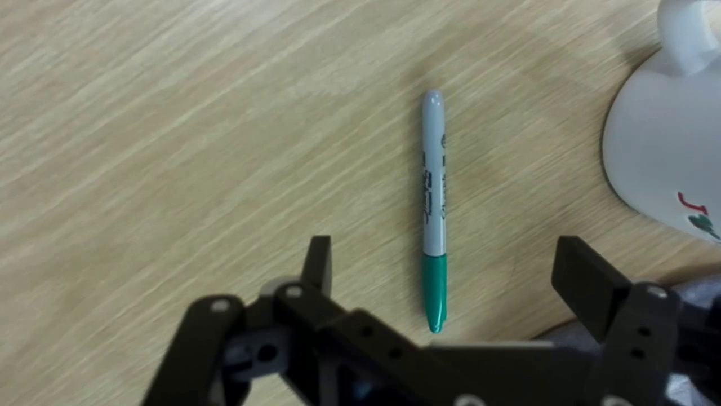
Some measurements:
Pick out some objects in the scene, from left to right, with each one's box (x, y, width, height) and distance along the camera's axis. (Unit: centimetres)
green marker pen: [422, 91, 25, 242]; 22.0 cm
gray cloth: [536, 275, 185, 131]; 23.0 cm
white ceramic mug: [603, 0, 118, 242]; 18.2 cm

